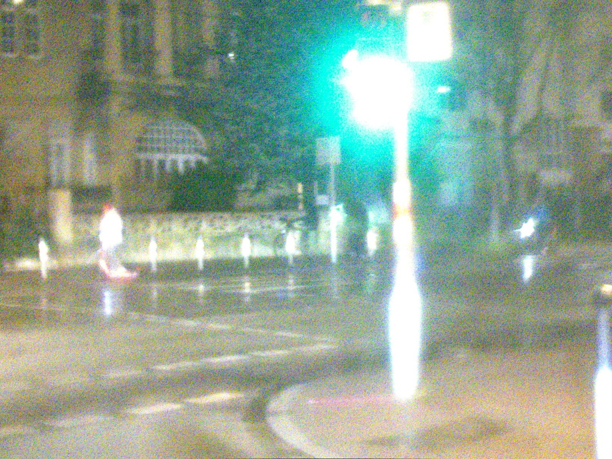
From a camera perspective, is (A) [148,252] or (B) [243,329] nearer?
(B) [243,329]

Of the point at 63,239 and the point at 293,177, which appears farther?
the point at 293,177

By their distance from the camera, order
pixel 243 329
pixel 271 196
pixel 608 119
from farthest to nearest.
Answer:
1. pixel 608 119
2. pixel 271 196
3. pixel 243 329

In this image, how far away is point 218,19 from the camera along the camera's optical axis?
4296cm

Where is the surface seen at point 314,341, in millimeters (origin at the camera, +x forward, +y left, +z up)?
(15481, -100, -1319)

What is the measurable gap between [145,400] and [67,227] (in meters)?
23.4

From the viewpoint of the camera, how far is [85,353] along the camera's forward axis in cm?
1410

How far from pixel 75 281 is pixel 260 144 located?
37.3 ft

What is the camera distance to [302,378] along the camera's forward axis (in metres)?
12.0

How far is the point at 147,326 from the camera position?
17.5 meters

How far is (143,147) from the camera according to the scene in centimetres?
4037

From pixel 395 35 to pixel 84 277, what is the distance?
70.9 ft

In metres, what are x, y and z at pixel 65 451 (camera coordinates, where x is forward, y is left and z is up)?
(8.57, 1.56, -1.44)

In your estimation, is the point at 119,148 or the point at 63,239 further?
the point at 119,148

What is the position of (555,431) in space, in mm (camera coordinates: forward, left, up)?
(8844, -1685, -1355)

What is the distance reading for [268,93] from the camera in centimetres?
3978

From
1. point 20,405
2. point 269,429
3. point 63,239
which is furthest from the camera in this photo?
point 63,239

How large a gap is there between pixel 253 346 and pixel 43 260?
64.2 feet

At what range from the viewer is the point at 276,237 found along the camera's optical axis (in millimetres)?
38753

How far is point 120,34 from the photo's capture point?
4019 cm

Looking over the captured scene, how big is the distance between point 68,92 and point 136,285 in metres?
12.1

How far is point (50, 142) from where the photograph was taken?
40.5 metres

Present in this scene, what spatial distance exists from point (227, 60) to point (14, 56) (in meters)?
7.04
